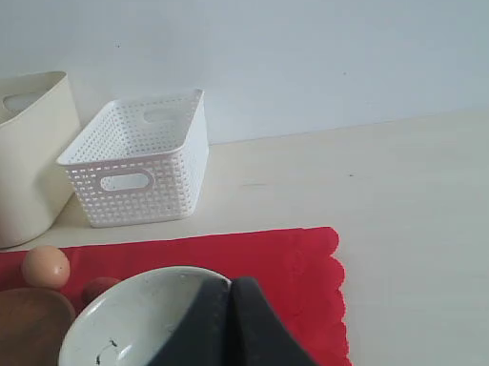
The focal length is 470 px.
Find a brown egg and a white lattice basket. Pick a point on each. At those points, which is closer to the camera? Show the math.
Brown egg: pixel (44, 267), depth ~ 43.8 cm
White lattice basket: pixel (135, 164), depth ~ 49.9 cm
Compare the depths: 43.8 < 49.9
Answer: brown egg
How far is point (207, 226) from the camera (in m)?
0.514
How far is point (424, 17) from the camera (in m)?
0.594
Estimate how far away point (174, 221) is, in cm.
53.4
